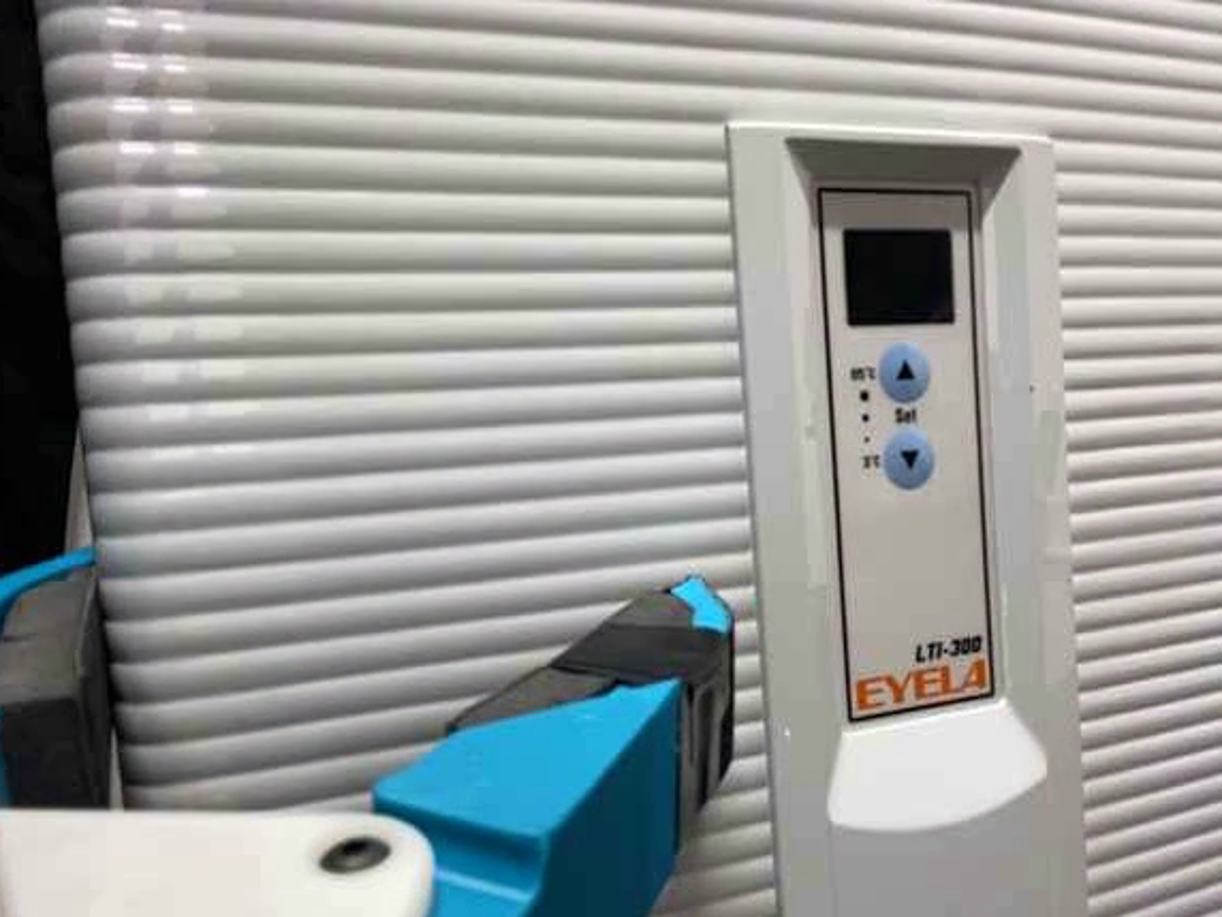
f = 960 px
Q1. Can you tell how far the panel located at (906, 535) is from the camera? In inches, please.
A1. ~8.8 inches

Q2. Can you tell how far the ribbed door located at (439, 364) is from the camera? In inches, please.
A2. ~7.4 inches

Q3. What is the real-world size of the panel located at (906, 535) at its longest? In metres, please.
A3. ~0.120 metres

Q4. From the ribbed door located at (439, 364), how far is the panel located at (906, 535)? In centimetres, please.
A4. ~11.3 centimetres

